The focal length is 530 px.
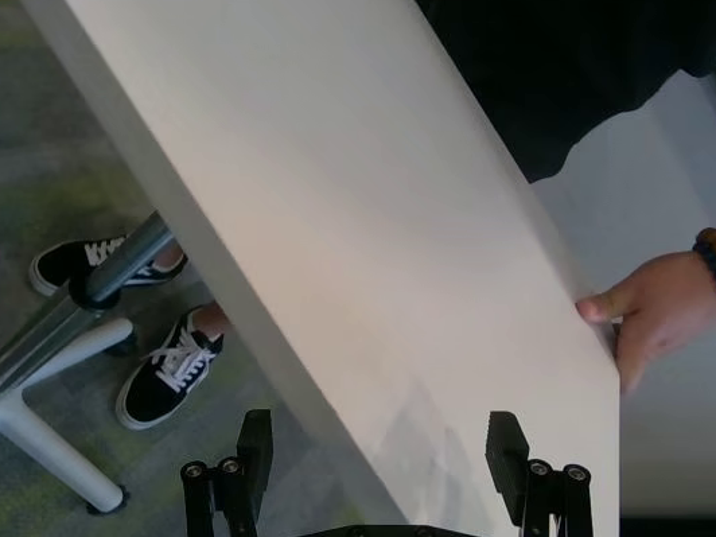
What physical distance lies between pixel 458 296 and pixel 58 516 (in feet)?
2.622

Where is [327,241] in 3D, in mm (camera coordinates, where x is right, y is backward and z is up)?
(-11, -198, 10)

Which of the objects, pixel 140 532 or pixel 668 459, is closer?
pixel 140 532

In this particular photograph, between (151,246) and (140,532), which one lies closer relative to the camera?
(151,246)

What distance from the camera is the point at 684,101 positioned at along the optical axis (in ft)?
3.707

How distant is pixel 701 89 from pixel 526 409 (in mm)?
1132

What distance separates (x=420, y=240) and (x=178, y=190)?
5.31 inches

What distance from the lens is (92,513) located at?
0.807 meters

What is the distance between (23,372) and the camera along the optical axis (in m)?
0.624

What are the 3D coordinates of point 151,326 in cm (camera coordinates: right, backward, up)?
(-40.6, -102.9, -11.4)

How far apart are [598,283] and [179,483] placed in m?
1.068

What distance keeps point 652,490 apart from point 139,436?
135.9 centimetres

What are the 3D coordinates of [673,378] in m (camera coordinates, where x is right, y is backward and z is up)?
(0.793, -1.337, -0.277)

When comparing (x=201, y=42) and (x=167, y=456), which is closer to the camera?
(x=201, y=42)

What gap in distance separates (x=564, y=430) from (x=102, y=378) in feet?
2.770

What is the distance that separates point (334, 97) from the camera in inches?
10.20

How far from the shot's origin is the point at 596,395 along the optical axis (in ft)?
1.214

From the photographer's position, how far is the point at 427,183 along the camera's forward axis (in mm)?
303

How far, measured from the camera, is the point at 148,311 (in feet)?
3.406

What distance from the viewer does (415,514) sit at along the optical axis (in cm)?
16.6

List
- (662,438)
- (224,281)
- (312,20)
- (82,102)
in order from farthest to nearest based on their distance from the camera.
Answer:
1. (662,438)
2. (82,102)
3. (312,20)
4. (224,281)

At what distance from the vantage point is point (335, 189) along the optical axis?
0.723 feet

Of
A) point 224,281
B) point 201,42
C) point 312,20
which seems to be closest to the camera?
point 224,281
